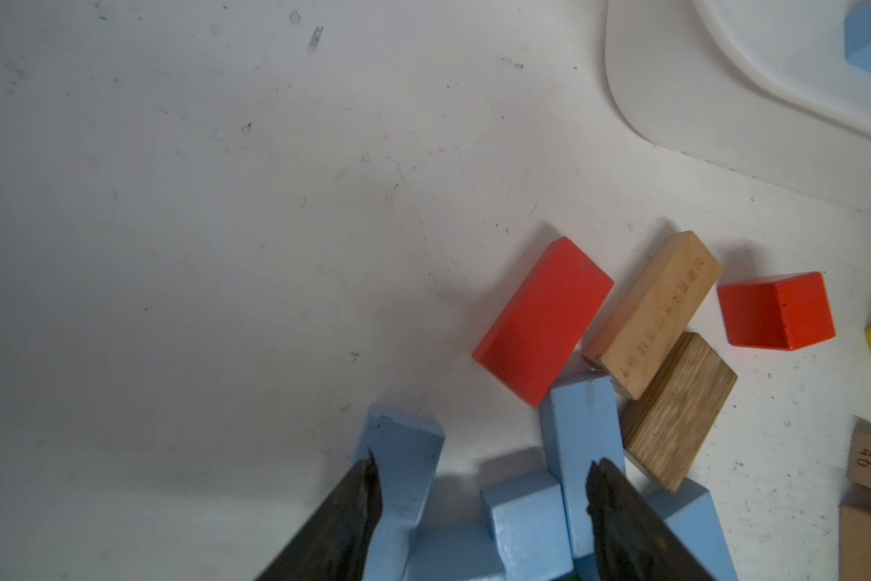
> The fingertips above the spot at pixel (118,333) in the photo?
No.
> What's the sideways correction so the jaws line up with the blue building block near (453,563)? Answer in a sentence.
The TCP must translate sideways to align with the blue building block near (453,563), by 1.0 cm left.
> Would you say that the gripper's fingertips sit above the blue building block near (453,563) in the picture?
Yes.
